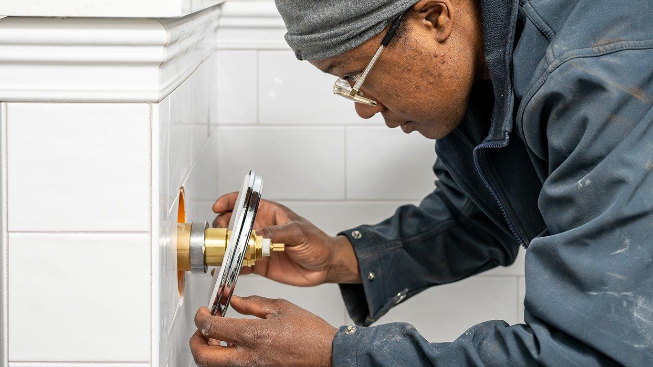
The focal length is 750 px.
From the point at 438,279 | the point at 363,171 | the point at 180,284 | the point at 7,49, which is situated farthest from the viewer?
the point at 363,171

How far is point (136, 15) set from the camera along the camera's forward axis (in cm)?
69

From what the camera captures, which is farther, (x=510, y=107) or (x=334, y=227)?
(x=334, y=227)

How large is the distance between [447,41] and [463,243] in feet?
1.61

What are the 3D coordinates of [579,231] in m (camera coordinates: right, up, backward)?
(0.23, -0.04, -0.69)

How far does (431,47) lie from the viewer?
33.7 inches

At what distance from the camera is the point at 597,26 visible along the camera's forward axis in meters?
0.71

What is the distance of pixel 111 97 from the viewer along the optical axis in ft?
2.35

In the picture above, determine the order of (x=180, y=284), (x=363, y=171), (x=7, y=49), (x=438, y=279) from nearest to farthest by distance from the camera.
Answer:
(x=7, y=49), (x=180, y=284), (x=438, y=279), (x=363, y=171)

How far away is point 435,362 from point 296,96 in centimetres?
83

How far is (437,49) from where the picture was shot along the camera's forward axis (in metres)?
0.86

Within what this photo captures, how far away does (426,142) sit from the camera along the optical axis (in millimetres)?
1528

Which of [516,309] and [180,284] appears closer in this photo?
[180,284]

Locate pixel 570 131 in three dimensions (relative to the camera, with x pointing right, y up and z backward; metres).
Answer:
(0.23, 0.05, -0.71)

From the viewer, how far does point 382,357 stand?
2.57 ft

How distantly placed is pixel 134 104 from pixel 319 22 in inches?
9.0

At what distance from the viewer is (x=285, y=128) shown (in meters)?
1.51

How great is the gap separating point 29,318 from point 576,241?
1.76 feet

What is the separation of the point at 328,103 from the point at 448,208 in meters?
0.37

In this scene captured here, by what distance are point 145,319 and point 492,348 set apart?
0.35 m

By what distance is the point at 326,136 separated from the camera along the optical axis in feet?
4.97

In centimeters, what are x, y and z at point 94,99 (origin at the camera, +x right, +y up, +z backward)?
(-22, 8, -72)

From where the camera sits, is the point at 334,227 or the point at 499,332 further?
the point at 334,227
